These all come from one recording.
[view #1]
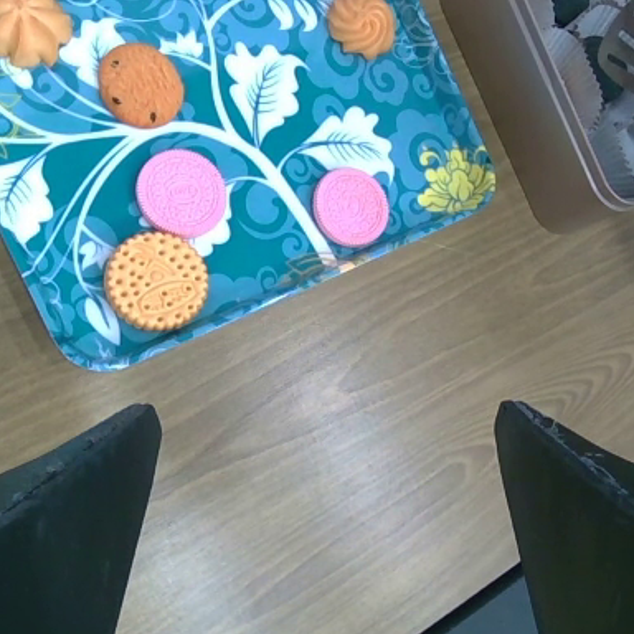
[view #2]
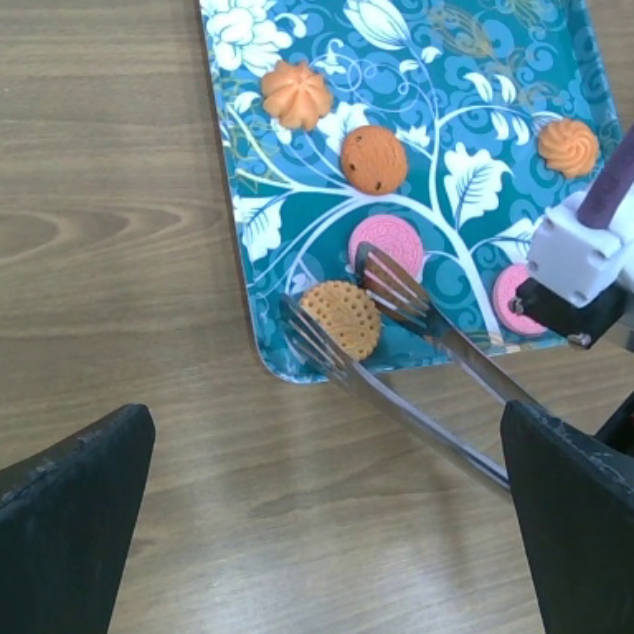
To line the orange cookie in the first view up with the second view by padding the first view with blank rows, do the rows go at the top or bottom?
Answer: bottom
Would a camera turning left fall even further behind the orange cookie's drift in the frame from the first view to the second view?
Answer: yes
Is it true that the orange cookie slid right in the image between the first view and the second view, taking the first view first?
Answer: yes
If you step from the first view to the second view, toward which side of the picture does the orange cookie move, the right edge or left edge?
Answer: right edge
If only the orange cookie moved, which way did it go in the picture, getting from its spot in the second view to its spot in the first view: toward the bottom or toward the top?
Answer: toward the bottom
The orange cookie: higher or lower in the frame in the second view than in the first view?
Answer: higher
